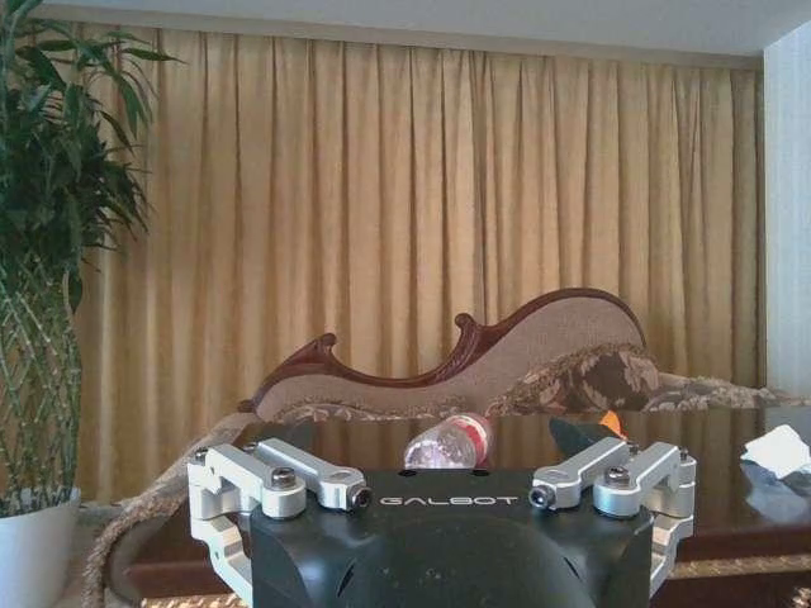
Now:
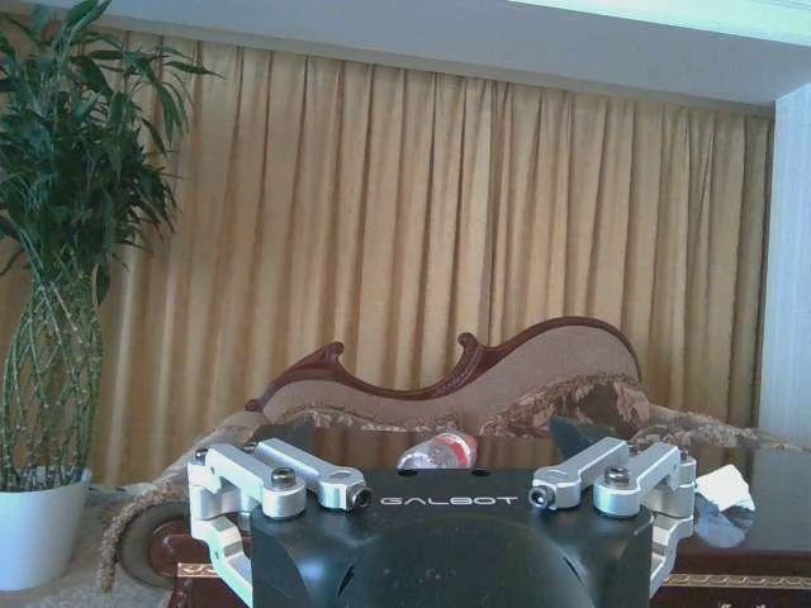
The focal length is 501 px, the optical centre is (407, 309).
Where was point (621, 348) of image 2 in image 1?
[623, 317]
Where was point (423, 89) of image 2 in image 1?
[398, 64]
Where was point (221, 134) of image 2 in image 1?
[189, 126]
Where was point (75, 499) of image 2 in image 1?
[65, 520]
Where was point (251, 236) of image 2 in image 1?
[230, 230]
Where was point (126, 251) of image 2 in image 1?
[97, 254]
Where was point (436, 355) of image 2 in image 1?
[433, 339]
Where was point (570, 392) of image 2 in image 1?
[576, 365]
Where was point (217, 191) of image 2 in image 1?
[190, 187]
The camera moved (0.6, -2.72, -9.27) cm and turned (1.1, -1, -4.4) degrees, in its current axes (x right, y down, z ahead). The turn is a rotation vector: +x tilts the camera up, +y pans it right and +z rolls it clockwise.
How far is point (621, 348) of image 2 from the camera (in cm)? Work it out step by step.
Same point in image 1: (623, 317)
Lens distortion: small
With the camera's turn undone = (623, 317) rotated by (-1.1, 1, 4.4) degrees = (632, 344)
Shift in x = 632 - 621 = 11 px
Pixels from centre = 632 - 407 = 225 px
Depth = (focal length * move right - pixels from centre * move ahead) / shift = (501 * 0.6 - 225 * (-9.27)) / 11 = (300.6 - (-2085.75)) / 11 = 2386.35 / 11 = 216.9 cm
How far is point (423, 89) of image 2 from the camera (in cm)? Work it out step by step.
Same point in image 1: (398, 64)
Lens distortion: small
With the camera's turn undone = (398, 64) rotated by (-1.1, 1, 4.4) degrees = (425, 76)
Shift in y = 76 - 89 = -13 px
Pixels from centre = 76 - 309 = -233 px
Depth = (focal length * move down - pixels from centre * move ahead) / shift = (501 * (-2.72) - (-233) * (-9.27)) / (-13) = (-1362.72 - 2159.91) / (-13) = -3522.63 / (-13) = 271.0 cm
